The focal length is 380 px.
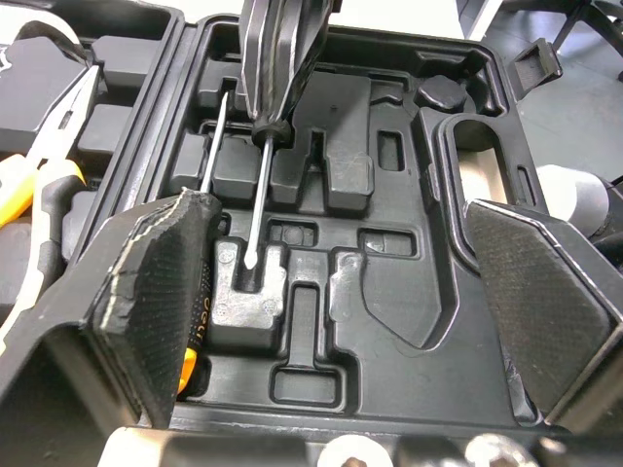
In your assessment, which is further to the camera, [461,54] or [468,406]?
[461,54]

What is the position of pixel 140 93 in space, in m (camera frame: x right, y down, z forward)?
(-0.088, -0.071, 0.195)

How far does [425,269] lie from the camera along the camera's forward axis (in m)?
0.169

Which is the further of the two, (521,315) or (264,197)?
(264,197)

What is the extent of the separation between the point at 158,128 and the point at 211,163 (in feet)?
0.115

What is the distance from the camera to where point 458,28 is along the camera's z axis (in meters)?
0.289

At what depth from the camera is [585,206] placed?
33.8 cm

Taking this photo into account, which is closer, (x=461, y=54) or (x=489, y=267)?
(x=489, y=267)

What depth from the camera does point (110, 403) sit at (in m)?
0.062

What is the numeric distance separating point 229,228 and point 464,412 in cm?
11.9

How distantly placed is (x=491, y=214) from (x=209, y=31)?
0.664ft

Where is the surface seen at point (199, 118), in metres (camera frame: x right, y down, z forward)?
(-0.060, -0.061, 0.205)

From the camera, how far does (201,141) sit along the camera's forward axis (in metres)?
0.188

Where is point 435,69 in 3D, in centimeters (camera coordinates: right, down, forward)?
(8.1, -10.8, 25.0)

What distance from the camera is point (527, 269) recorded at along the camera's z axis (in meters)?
0.075

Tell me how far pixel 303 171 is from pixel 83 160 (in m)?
0.106

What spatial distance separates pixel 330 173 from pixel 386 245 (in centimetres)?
4.3

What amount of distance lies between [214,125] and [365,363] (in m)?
0.145

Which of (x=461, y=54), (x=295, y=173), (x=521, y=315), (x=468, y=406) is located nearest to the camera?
(x=521, y=315)

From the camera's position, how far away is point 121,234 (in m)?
0.067

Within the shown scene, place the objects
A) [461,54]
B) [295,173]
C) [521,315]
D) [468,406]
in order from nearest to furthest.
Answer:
1. [521,315]
2. [468,406]
3. [295,173]
4. [461,54]

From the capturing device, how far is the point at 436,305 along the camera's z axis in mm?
159

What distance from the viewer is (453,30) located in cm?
28.6
